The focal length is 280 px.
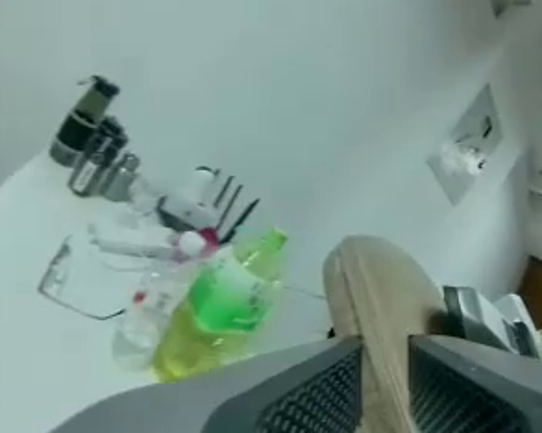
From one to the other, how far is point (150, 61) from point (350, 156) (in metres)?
0.822

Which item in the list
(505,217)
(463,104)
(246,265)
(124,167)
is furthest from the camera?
(505,217)

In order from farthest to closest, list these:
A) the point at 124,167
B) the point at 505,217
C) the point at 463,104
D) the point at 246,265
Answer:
the point at 505,217 > the point at 463,104 > the point at 124,167 > the point at 246,265

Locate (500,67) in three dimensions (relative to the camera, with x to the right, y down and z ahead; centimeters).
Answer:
(115.8, -83.2, 103.7)

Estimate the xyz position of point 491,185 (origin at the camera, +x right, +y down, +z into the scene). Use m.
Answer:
(1.399, -0.197, 1.427)

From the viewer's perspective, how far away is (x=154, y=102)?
2.944 ft

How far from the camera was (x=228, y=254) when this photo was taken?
1.330ft

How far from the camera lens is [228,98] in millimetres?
956

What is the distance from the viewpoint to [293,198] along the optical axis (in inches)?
45.92

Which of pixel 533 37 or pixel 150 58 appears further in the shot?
pixel 533 37

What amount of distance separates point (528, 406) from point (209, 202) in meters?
1.075

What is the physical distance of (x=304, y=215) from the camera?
1.207 m

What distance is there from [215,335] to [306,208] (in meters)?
0.853

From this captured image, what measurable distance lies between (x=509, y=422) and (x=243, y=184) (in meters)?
1.071

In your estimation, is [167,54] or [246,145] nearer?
[167,54]

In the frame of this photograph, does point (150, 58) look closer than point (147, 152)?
Yes

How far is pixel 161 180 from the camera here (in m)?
1.003

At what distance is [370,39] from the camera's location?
3.211ft

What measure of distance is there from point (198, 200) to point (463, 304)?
897 millimetres

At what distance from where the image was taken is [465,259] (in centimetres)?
211.8

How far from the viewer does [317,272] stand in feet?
4.337

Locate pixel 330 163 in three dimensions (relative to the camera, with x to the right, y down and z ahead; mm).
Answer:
(239, -222, 1155)

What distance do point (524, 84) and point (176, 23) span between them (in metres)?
1.886
